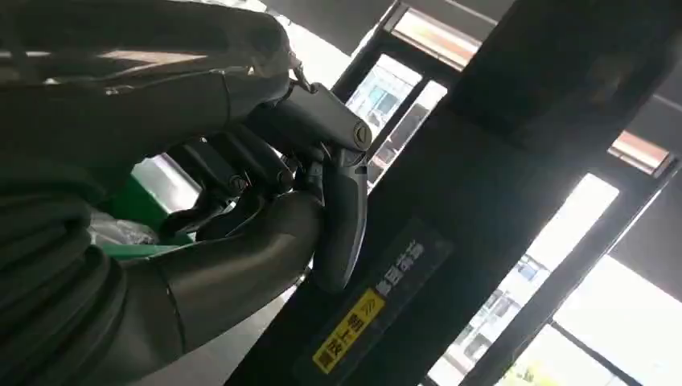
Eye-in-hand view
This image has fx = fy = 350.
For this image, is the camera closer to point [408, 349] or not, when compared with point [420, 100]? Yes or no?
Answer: yes
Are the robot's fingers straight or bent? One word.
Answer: Bent
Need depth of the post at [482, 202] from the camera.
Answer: 37.9 centimetres
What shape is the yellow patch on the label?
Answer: It is a narrow rectangle.
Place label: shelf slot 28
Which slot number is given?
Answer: Slot 28
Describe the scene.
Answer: A black robotic hand with jointed fingers reaches in from the left, in front of a dark panel bearing a label with a yellow section. Bright windows are visible behind it, and something green is partly hidden behind the hand. The whole view is tilted.
